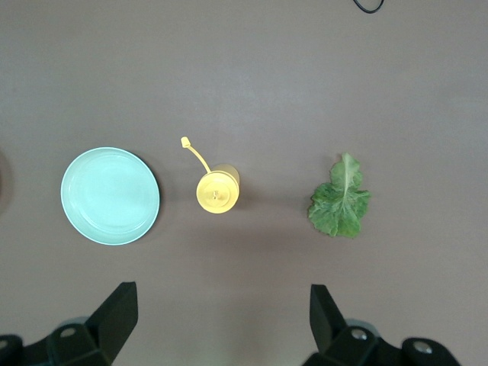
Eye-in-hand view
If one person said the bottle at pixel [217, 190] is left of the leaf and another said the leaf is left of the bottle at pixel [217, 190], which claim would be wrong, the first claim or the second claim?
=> the second claim
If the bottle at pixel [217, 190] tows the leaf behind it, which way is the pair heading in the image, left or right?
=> left
